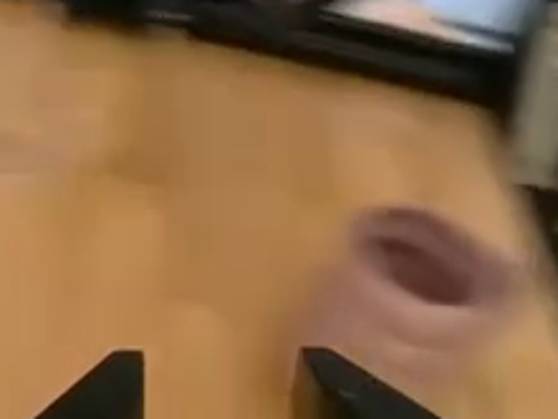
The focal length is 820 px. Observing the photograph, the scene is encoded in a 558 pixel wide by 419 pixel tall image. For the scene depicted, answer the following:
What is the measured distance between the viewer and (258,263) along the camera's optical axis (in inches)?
21.23

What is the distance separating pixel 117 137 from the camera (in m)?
0.587

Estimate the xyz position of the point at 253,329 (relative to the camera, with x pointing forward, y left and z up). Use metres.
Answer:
(0.497, 0.017, -0.073)

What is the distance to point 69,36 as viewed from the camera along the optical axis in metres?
0.663

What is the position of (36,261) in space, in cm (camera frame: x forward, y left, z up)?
(47.8, 14.6, -3.1)

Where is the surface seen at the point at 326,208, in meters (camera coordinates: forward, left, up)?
(0.604, -0.032, 0.000)

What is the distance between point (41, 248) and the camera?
486 mm

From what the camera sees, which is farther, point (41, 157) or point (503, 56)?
point (503, 56)

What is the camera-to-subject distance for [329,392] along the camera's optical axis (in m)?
0.092

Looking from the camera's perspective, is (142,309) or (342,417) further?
(142,309)

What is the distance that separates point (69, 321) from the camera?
0.455 meters

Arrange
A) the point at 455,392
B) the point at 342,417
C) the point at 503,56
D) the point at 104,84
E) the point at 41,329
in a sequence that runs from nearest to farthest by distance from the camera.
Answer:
the point at 342,417
the point at 41,329
the point at 455,392
the point at 104,84
the point at 503,56

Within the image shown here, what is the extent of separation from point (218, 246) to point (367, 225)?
0.392 feet

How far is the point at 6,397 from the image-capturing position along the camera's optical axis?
1.331 ft

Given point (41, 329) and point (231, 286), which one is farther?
point (231, 286)

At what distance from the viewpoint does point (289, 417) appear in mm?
458

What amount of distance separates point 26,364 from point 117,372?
35.8cm

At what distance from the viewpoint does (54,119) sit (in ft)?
1.896

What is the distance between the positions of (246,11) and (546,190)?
296mm

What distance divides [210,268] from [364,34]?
37.0 cm

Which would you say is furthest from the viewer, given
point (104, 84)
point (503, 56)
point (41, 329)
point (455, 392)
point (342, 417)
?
point (503, 56)

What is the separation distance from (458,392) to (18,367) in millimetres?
263

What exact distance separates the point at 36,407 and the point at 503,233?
0.388m
